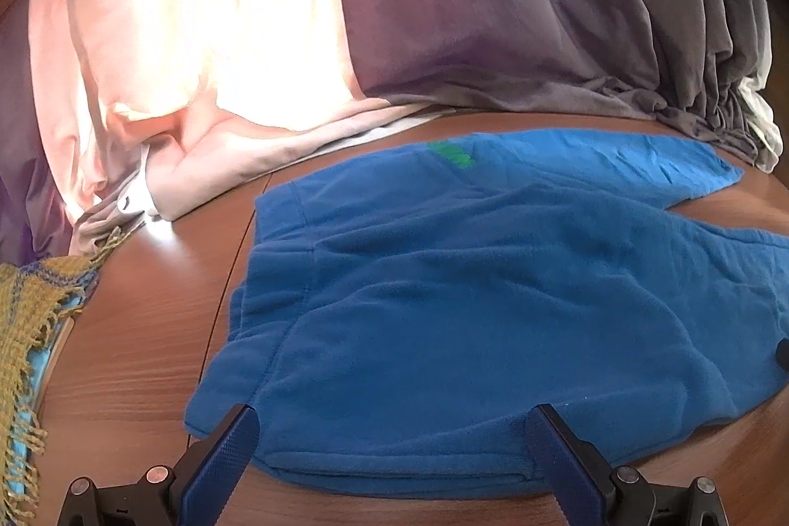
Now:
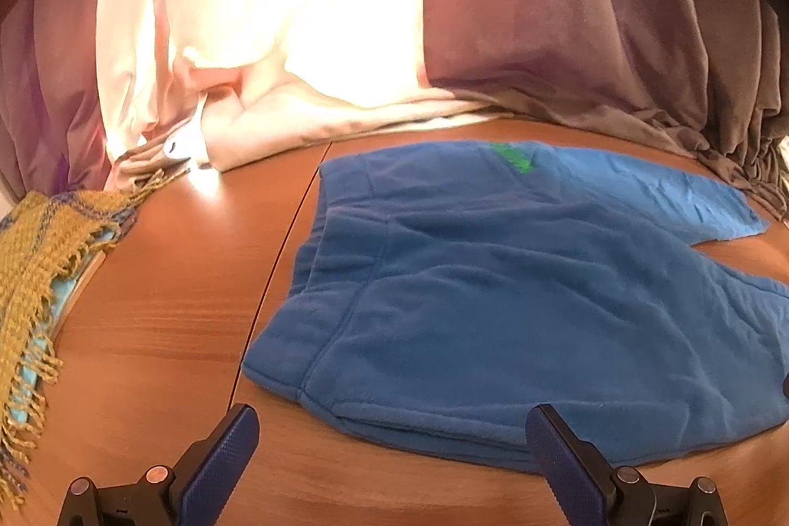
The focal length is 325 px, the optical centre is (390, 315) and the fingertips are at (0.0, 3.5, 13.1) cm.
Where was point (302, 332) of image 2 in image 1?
[231, 383]
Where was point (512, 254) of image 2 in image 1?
[443, 257]
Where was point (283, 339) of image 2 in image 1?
[215, 393]
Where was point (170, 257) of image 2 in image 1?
[135, 316]
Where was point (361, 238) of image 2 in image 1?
[285, 273]
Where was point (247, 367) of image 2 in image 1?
[188, 425]
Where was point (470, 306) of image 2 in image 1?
[402, 328]
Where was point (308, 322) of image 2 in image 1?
[236, 371]
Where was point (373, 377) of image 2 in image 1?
[303, 421]
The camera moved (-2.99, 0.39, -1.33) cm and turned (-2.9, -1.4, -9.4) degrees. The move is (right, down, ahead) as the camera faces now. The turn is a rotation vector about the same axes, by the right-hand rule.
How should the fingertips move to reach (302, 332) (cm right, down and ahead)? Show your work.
Same point in image 1: (231, 383)
Lens distortion: too large to triangulate
Estimated depth ≈ 14.9 cm
Right of the camera = (x − centre x) × depth / focal length = (302 − 390) × 14.9 / 325 = -4.0 cm
Down from the camera = (y − centre y) × depth / focal length = (332 − 315) × 14.9 / 325 = 0.8 cm
Offset = (right, down, depth) − fingertips = (-4.0, 0.8, 14.9) − (0.0, 3.5, 13.1) = (-4.0, -2.7, 1.8) cm
If I closed now, would that point be between the fingertips? no
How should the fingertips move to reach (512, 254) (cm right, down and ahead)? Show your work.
Same point in image 1: (443, 257)
Lens distortion: too large to triangulate
Estimated depth ≈ 16.5 cm
Right of the camera ≈ 6.6 cm
Down from the camera ≈ -3.3 cm
Offset = (right, down, depth) − fingertips = (6.6, -3.3, 16.5) − (0.0, 3.5, 13.1) = (6.6, -6.8, 3.4) cm
If I closed now, would that point be between the fingertips? no
